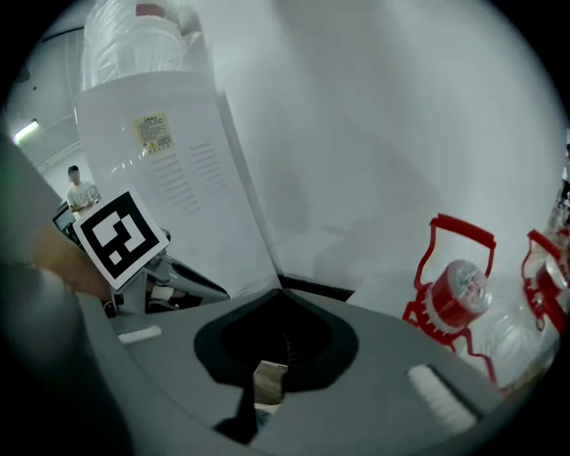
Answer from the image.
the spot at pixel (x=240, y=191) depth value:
0.32 m
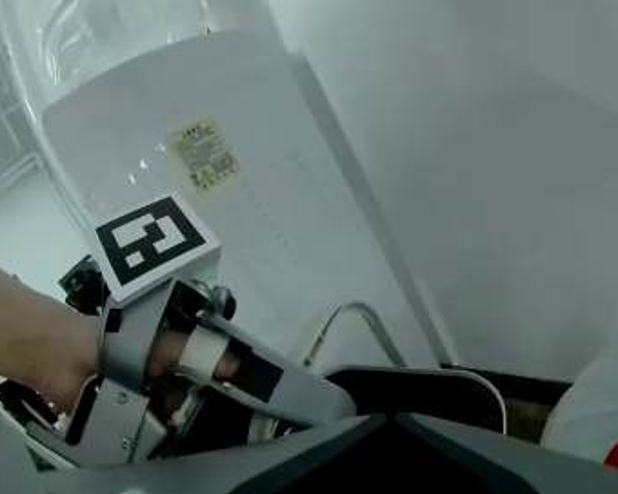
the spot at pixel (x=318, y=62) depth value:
0.33 m
